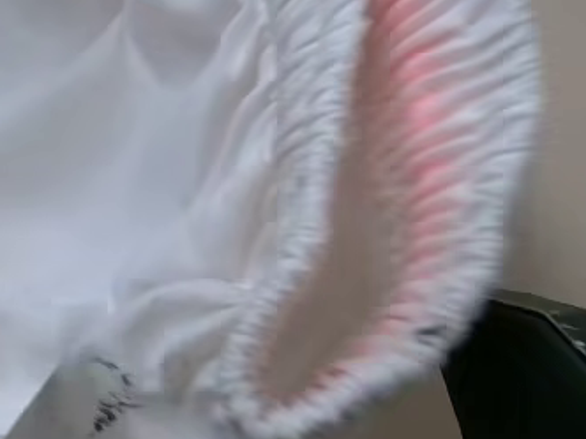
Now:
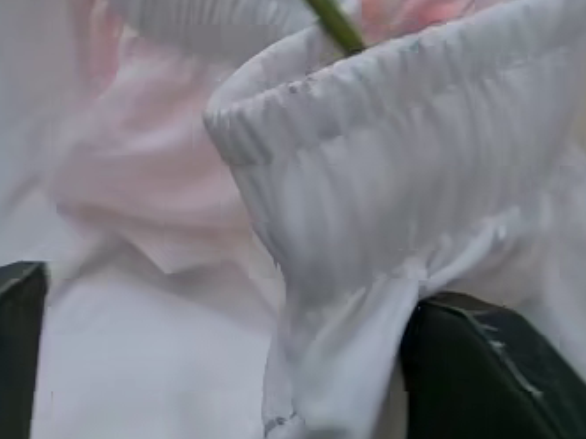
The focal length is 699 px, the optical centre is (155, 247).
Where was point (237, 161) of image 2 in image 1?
moved
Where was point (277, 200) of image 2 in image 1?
moved
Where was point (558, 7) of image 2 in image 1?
moved
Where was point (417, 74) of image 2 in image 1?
moved
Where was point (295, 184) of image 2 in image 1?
moved
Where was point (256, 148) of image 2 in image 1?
moved
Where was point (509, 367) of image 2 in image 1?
on the gripper
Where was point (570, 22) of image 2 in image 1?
moved
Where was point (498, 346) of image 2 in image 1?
on the gripper
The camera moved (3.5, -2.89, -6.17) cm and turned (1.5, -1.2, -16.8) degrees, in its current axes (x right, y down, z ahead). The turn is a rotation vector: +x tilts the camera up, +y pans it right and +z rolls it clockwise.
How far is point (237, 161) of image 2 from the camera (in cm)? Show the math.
In image 1: it moved, so can't triangulate
Depth: about 8.2 cm
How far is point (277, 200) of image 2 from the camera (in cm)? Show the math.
In image 1: it moved, so can't triangulate
Depth: about 8.0 cm
